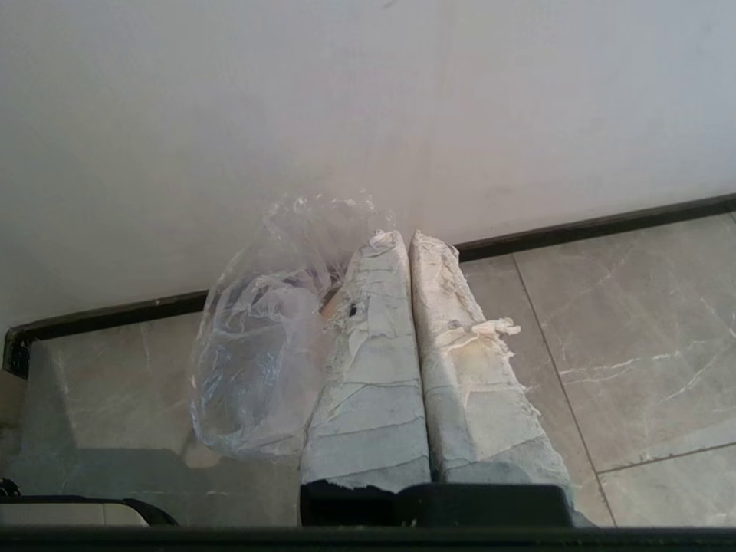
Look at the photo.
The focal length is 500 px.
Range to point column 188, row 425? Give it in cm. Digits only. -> 69
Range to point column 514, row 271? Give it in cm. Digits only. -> 80
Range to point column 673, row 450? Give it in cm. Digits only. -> 66
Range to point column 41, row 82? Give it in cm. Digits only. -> 43
